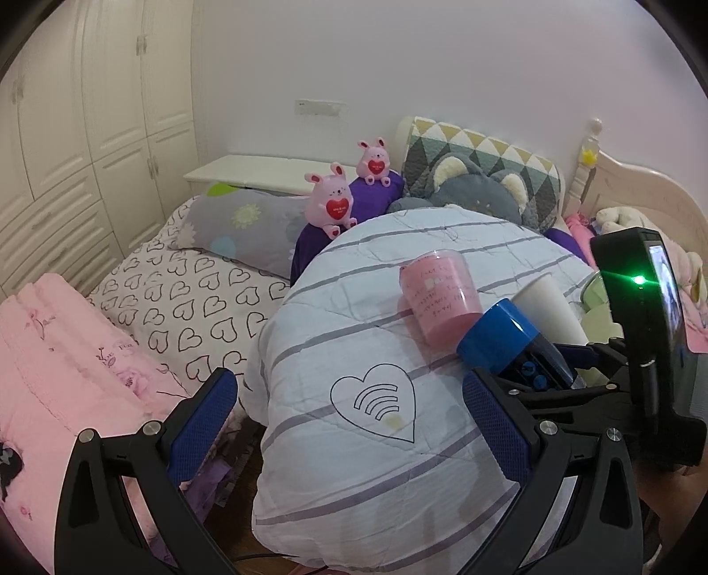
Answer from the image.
In this picture, how far from the camera is the spot at pixel (218, 80)? Answer: It's 112.7 cm away.
Is the gap between the camera and the spot at pixel (437, 295) smaller than 50 cm? Yes or no? Answer: Yes.
distance from camera to the spot at pixel (286, 326)? Answer: Maybe 24.0 cm.
